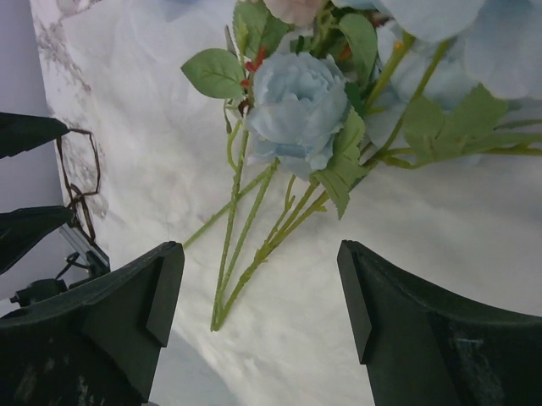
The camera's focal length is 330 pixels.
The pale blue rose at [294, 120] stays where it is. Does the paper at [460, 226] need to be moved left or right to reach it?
Left.
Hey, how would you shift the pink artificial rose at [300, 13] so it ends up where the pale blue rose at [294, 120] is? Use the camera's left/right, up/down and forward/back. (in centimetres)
Left: 0.6 cm, then down: 7.1 cm, then back: 4.4 cm.
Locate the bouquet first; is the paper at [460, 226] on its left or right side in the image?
Right.
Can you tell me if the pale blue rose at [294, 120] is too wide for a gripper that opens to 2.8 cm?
Yes.
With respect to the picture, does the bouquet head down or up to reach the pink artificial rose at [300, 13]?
Up.
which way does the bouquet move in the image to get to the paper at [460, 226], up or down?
Down.
